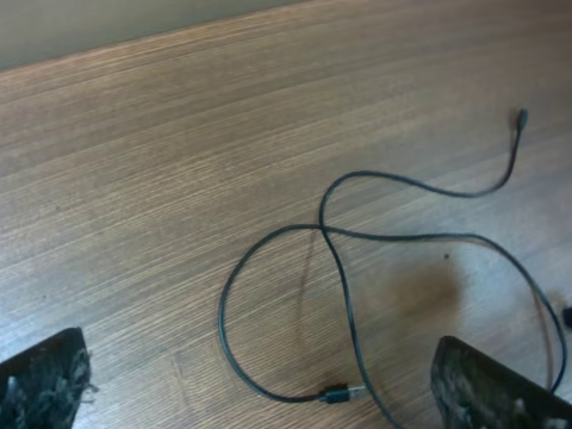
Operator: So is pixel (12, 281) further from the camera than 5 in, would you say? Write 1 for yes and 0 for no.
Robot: 1
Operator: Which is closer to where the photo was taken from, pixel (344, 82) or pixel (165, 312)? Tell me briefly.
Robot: It's pixel (165, 312).
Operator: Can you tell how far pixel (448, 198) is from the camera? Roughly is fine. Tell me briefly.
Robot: Maybe 15 in.
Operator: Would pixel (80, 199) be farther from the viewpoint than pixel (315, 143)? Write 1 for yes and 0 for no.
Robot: 0
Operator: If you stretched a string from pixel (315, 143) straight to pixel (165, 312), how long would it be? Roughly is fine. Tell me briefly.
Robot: approx 8 in
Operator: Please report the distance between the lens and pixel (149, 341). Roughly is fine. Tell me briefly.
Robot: Its depth is about 11 in.
